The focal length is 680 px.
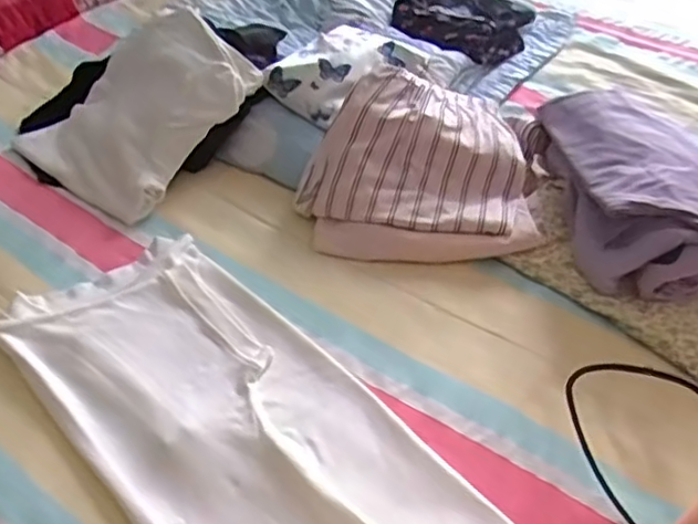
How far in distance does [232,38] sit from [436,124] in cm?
28.2

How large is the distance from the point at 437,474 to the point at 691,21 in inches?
39.27

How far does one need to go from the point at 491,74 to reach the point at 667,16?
43.1cm

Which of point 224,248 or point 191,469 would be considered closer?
point 191,469

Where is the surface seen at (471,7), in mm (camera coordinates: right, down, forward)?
(188, -391, 1039)

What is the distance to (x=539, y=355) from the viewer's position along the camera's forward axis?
25.16 inches

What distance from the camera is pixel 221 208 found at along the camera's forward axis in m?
0.795

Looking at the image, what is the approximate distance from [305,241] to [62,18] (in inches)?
23.88

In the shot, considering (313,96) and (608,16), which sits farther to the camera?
(608,16)

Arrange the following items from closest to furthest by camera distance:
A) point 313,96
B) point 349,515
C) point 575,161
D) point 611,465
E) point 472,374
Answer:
point 349,515 < point 611,465 < point 472,374 < point 575,161 < point 313,96

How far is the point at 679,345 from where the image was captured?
0.639 meters

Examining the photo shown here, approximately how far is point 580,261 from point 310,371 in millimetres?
301

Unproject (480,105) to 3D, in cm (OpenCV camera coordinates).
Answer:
(16.7, -19.8, 85.8)

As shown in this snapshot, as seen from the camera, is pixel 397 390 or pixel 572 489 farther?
pixel 397 390

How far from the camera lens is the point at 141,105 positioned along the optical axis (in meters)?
0.797

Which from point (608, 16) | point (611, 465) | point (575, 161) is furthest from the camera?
point (608, 16)

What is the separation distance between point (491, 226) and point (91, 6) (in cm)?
77.7

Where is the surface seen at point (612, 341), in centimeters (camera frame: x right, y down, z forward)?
(25.8, 7.7, 65.9)

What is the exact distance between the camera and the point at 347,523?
0.500m

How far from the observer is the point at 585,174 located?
718 mm

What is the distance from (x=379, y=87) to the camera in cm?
79.0

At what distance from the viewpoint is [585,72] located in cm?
104.9

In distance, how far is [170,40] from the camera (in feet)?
2.771
